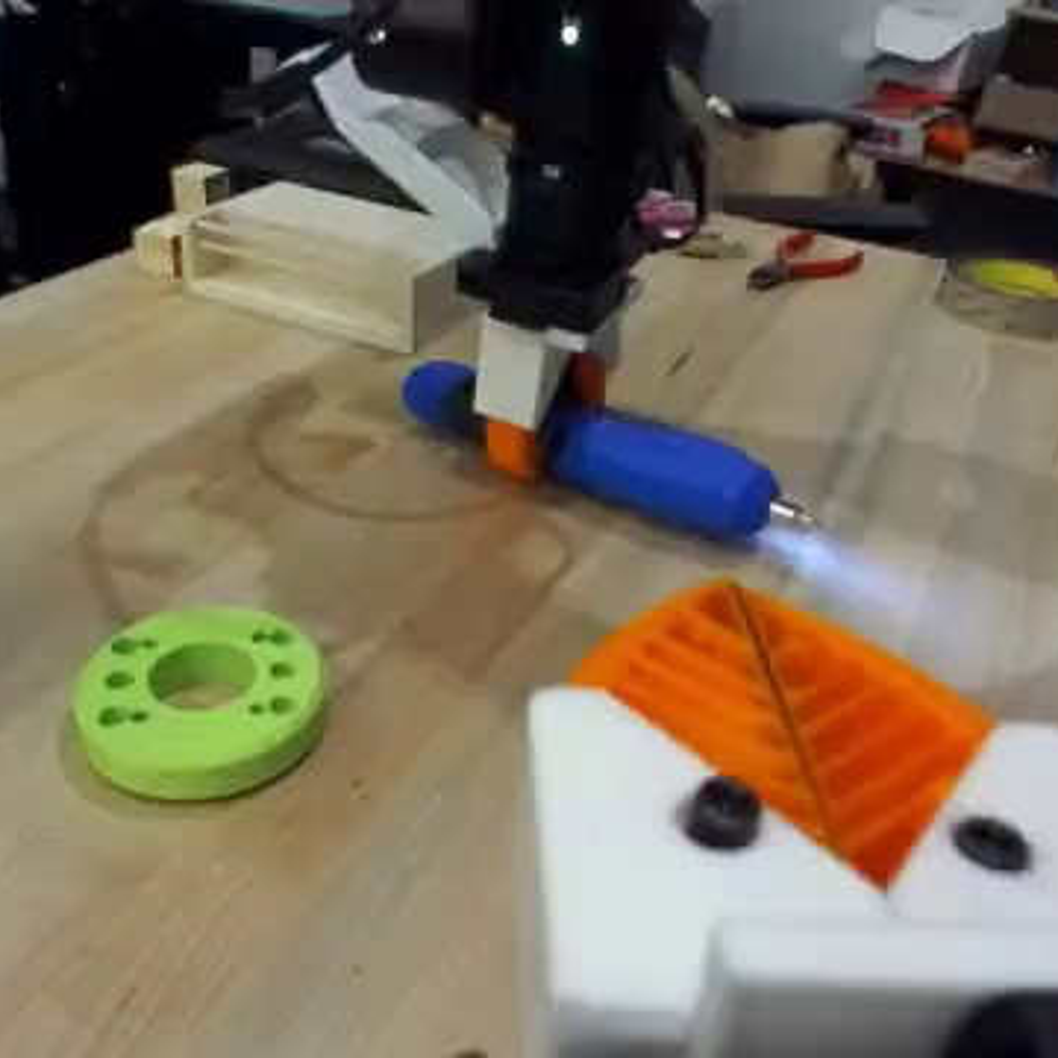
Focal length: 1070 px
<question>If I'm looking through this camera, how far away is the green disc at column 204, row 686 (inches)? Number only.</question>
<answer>15.9</answer>
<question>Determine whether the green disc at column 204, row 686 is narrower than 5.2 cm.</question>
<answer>No.</answer>
